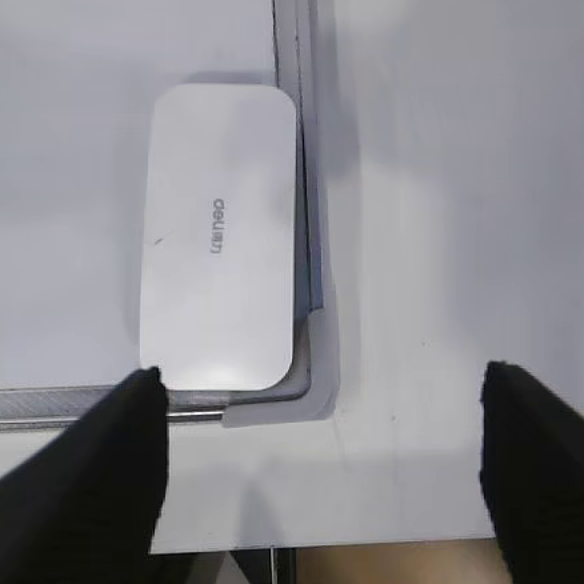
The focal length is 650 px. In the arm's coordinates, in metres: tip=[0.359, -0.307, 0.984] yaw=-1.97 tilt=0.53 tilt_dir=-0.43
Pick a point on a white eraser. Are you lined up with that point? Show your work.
White eraser: pixel (218, 238)
Going straight down, the gripper lands at: (309, 370)
Gap right in the image ≈ -0.036 m
Gap up in the image ≈ 0.053 m
Image right, in the arm's axes = (cos(yaw), sin(yaw)) = (cos(-1.97), sin(-1.97)) = (-0.389, -0.921)
Image up, in the arm's axes = (-sin(yaw), cos(yaw)) = (0.921, -0.389)
Move = gap right · image right + gap up · image up = -0.036 · (-0.389, -0.921) + 0.053 · (0.921, -0.389) = (0.063, 0.013) m
New position = tip + move = (0.359, -0.307) + (0.063, 0.013) = (0.422, -0.294) m
Length of the move = √(0.063² + 0.013²) = 0.064 m
Lined up (within 0.02 m)? 0.064 ≥ 0.02, so no
